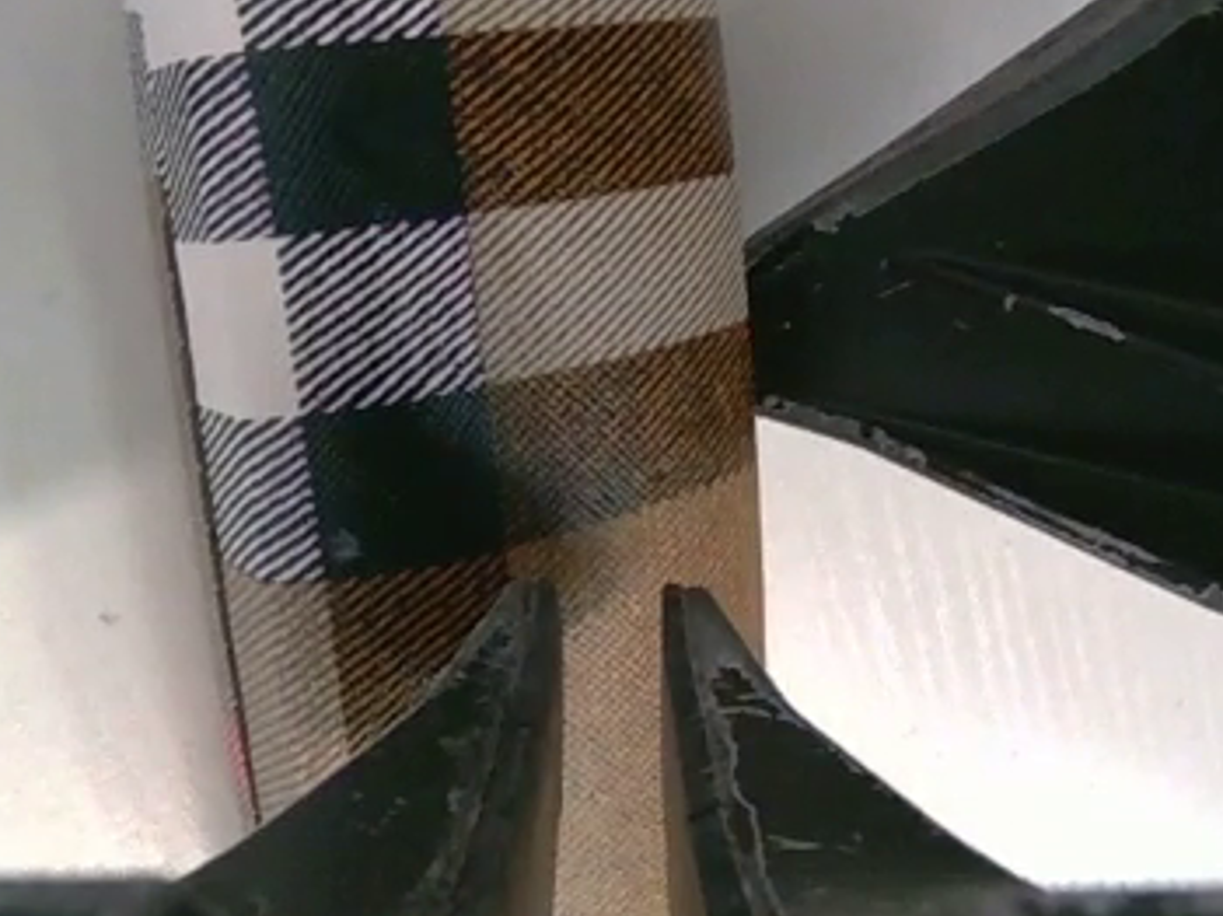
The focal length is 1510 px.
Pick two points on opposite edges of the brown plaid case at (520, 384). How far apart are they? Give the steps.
True span ≈ 5.8 cm
Edges: (196, 425), (747, 356)
Span in pixels = sqrt((747 - 196)^2 + (425 - 356)^2) = 555 px
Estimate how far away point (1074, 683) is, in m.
0.244
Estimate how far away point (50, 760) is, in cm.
17.1
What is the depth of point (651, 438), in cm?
15.5
